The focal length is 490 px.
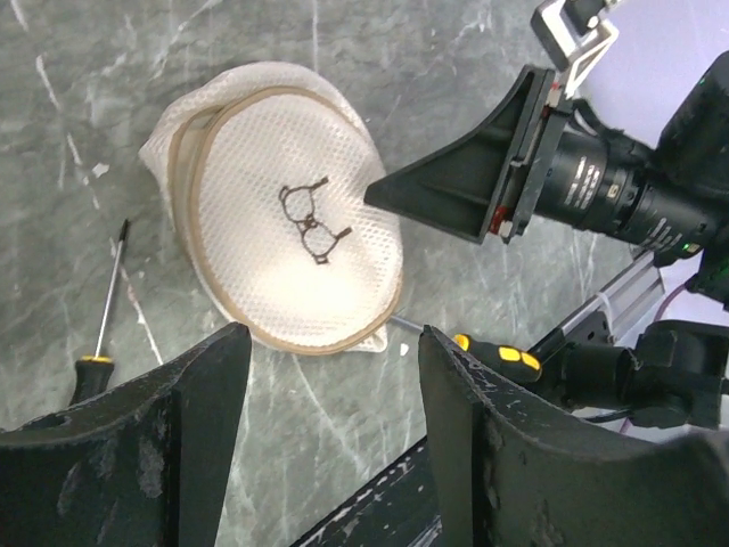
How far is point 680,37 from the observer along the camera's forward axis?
1.932 ft

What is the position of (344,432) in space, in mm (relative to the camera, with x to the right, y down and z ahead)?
(-14, 112, 346)

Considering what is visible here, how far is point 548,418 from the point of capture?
0.080m

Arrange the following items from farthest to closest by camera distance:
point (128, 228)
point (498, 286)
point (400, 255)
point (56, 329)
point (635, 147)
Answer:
1. point (498, 286)
2. point (400, 255)
3. point (635, 147)
4. point (128, 228)
5. point (56, 329)

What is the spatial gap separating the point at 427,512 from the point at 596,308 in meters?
0.328

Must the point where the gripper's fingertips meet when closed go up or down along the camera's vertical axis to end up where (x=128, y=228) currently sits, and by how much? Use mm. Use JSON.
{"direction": "up", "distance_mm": 43}

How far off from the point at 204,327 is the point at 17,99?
151mm

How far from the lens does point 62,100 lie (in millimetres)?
253

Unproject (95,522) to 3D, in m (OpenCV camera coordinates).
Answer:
(-0.034, 0.031, 0.060)

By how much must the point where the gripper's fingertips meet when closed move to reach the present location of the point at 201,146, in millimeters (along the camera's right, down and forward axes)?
(-78, -87, 113)

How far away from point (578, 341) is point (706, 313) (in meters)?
0.281

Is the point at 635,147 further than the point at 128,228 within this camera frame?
Yes

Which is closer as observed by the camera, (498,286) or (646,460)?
(646,460)

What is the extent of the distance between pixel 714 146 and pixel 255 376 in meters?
0.282

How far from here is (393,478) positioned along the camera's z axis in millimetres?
368

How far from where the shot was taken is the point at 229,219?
0.275 m

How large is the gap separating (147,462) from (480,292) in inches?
15.89

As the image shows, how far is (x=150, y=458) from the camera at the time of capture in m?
0.076

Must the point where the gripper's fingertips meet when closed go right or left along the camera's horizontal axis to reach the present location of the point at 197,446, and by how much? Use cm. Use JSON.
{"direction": "left", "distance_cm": 2.4}

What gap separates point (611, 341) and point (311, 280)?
1.365 feet

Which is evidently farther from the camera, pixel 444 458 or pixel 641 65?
pixel 641 65

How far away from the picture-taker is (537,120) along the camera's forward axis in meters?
0.264

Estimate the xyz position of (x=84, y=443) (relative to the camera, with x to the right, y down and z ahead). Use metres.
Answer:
(-0.035, 0.021, 0.060)

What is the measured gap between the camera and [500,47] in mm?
513

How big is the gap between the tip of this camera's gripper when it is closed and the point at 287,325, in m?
0.148

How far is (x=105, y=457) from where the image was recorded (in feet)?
0.203

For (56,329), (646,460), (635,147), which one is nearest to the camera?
(646,460)
